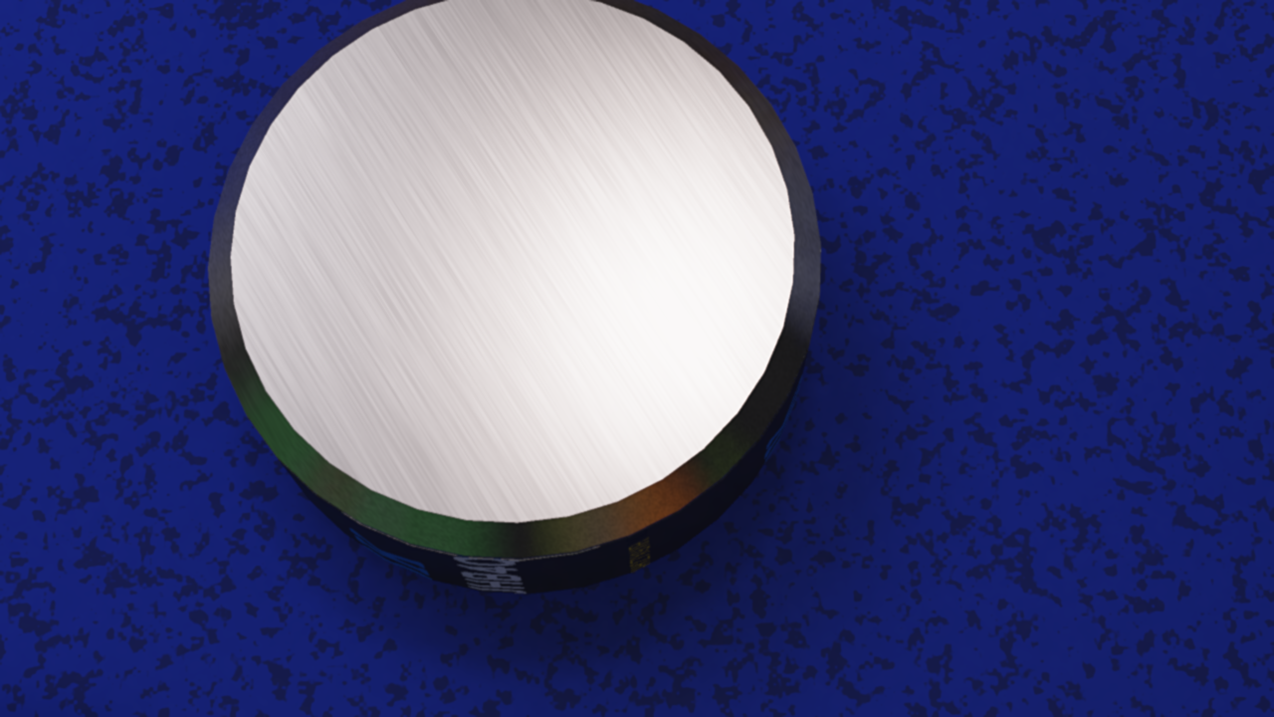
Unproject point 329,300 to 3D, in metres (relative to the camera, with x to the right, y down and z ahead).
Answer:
(-0.042, -0.008, 0.273)

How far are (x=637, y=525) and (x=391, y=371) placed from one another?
3.9 centimetres

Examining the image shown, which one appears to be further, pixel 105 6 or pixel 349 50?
pixel 105 6

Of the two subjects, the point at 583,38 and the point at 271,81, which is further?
the point at 271,81

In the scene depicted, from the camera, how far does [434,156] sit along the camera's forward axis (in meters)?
0.278

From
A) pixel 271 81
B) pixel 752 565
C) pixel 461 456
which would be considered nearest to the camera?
pixel 461 456

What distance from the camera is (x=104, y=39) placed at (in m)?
0.323

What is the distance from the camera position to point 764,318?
27.1 cm

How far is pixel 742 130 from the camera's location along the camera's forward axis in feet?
0.915

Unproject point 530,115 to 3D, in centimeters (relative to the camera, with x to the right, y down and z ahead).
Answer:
(-1.5, -3.4, 28.0)

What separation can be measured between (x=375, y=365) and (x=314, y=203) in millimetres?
25

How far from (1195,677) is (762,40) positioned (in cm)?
11.9

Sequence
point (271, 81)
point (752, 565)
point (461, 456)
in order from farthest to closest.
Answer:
point (271, 81), point (752, 565), point (461, 456)

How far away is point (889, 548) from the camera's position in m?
0.297

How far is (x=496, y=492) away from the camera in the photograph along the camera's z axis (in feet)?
0.868

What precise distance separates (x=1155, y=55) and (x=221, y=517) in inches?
6.40

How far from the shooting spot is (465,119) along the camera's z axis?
0.280m

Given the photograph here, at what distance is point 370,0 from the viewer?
324 mm

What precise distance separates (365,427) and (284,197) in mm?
35

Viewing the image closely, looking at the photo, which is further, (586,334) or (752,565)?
(752,565)

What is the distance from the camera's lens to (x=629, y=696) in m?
0.291

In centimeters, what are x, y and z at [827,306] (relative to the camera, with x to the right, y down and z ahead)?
(2.9, -0.8, 30.8)

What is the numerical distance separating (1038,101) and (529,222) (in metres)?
0.092
